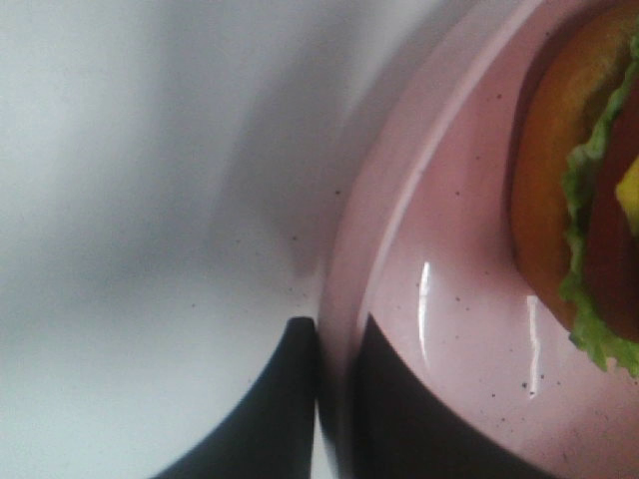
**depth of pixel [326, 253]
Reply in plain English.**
Approximately 14.5 cm.

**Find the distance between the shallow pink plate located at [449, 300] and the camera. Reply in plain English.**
Roughly 14.1 cm from the viewpoint.

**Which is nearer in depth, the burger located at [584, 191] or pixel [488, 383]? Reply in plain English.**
The burger located at [584, 191] is nearer.

